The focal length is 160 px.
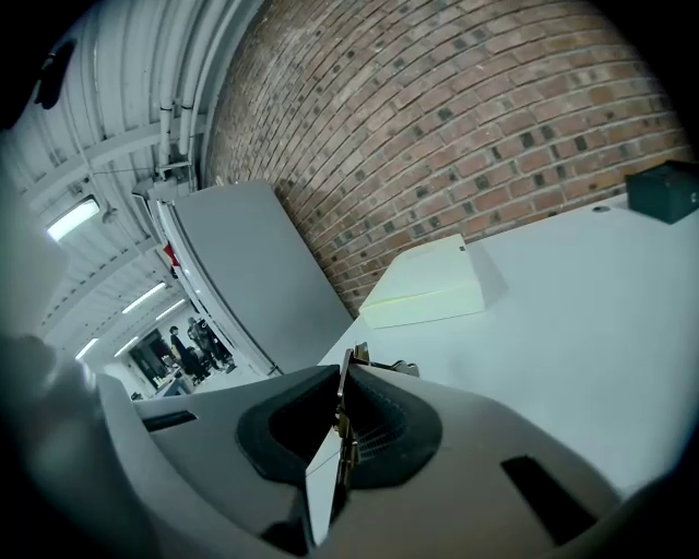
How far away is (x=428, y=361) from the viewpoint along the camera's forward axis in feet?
0.744

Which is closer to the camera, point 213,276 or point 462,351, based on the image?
point 462,351

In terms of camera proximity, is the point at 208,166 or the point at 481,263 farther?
the point at 208,166

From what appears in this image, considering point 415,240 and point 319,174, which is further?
point 319,174

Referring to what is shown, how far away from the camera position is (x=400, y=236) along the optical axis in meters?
0.631

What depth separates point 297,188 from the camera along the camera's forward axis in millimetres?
790

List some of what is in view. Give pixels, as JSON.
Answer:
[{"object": "strip light", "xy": [71, 219]}]

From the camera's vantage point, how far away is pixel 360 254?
0.792 meters

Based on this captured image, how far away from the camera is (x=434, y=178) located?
1.482 ft

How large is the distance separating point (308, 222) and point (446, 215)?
0.676 meters

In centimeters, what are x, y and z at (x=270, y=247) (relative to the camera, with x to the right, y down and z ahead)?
(-35.1, -16.2, 72.7)

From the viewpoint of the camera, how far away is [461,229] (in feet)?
1.590

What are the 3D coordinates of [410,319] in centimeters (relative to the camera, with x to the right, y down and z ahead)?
(12.9, 7.5, 31.3)

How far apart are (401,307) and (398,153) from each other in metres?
0.520

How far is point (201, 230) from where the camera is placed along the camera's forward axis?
52.7cm

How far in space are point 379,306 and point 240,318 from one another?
1.774 feet

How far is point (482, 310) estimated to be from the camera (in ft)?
0.763

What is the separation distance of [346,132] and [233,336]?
2.938ft
